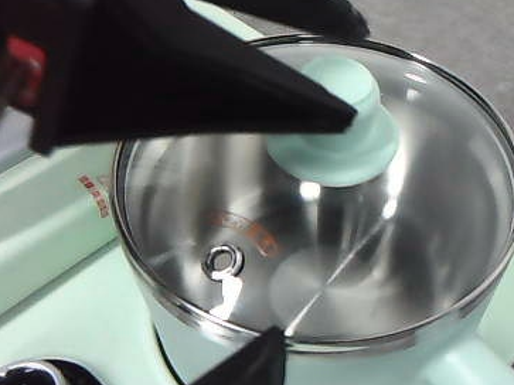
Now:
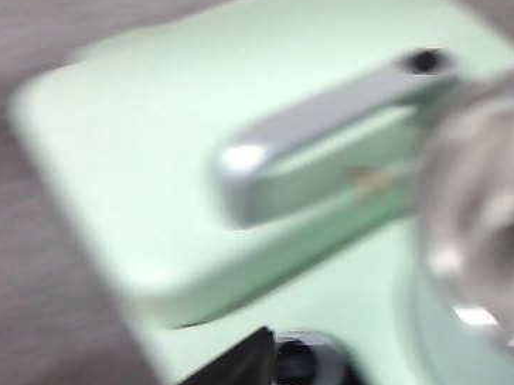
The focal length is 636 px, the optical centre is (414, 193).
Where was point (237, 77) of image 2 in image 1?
out of view
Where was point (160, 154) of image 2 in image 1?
out of view
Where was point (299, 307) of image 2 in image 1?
[31, 337]
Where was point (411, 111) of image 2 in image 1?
hidden
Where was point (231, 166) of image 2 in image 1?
out of view
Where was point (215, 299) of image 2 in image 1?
out of view
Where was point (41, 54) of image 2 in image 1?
out of view
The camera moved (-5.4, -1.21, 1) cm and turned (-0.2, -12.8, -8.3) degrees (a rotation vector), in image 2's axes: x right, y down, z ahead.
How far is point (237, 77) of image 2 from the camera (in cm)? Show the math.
Match in image 1: out of view, so can't triangulate
Depth by eye ≈ 35.0 cm
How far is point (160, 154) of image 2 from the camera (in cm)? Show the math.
Match in image 1: out of view, so can't triangulate
Depth by eye ≈ 31.1 cm
